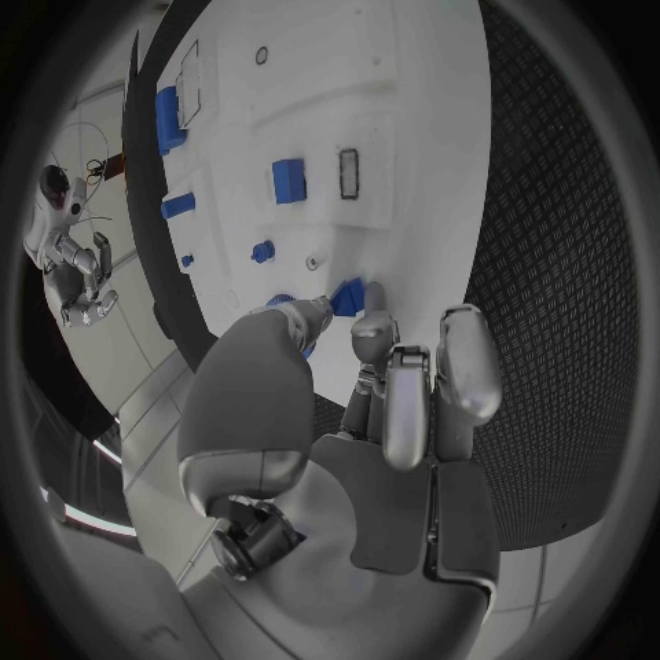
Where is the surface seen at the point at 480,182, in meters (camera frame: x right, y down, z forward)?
(0.076, -0.061, 0.065)

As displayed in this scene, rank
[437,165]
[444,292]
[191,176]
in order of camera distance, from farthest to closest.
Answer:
1. [191,176]
2. [444,292]
3. [437,165]

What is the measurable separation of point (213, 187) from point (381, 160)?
0.168m

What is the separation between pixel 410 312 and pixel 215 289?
0.250m

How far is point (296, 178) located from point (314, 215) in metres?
0.023

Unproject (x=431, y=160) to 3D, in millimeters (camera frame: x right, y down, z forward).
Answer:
(51, -71, 73)

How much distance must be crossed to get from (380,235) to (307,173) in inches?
2.18

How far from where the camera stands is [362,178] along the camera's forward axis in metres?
0.089

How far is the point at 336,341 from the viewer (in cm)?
16.5

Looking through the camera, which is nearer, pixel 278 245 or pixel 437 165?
pixel 437 165

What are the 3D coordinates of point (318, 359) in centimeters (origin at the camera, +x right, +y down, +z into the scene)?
(-1.4, 2.3, 18.8)

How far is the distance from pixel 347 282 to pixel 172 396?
254.9 cm

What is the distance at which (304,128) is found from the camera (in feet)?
0.292

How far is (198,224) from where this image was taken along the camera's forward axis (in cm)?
16.7

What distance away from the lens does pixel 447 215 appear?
8.2cm

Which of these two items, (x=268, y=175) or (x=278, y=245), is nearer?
(x=268, y=175)

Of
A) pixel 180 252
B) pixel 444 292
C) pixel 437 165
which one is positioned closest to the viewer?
pixel 437 165

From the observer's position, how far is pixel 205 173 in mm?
135

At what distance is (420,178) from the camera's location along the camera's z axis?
3.15 inches

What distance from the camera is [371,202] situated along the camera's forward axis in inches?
3.68

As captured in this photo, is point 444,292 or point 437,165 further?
point 444,292

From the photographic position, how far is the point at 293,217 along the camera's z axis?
120mm

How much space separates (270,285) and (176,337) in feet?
2.409
